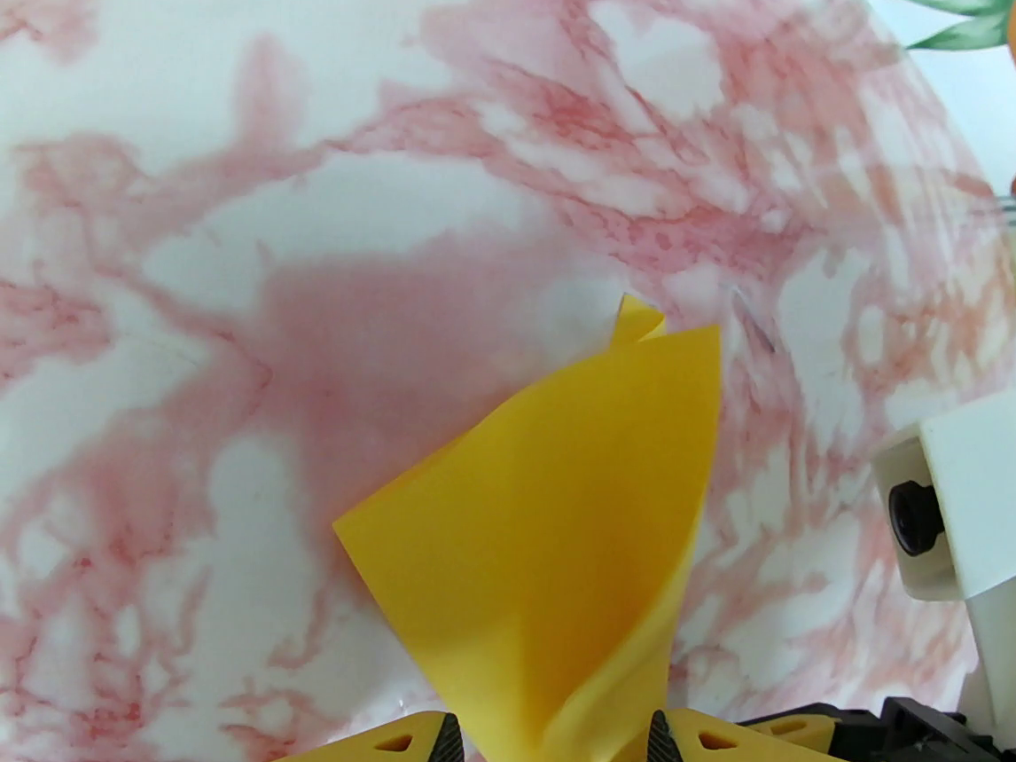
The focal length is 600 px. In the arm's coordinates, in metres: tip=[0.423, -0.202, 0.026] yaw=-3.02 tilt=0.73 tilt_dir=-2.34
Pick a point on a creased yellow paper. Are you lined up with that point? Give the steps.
Creased yellow paper: pixel (526, 561)
Where the gripper would land if it went straight down: (456, 674)
Offset right in the image ~ 0.015 m
Offset up in the image ~ 0.021 m
Image right, in the arm's axes = (cos(yaw), sin(yaw)) = (cos(-3.02), sin(-3.02)) = (-0.993, -0.121)
Image up, in the arm's axes = (-sin(yaw), cos(yaw)) = (0.121, -0.993)
Move = offset right * image right + offset up * image up = 0.015 * (-0.993, -0.121) + 0.021 * (0.121, -0.993) = (-0.012, -0.023) m
Goal = tip + move = (0.423, -0.202) + (-0.012, -0.023) = (0.411, -0.225) m
Length of the move = sqrt((-0.012)**2 + (-0.023)**2) = 0.026 m
Lined up (within 0.02 m)? 0.026 >= 0.02, so no
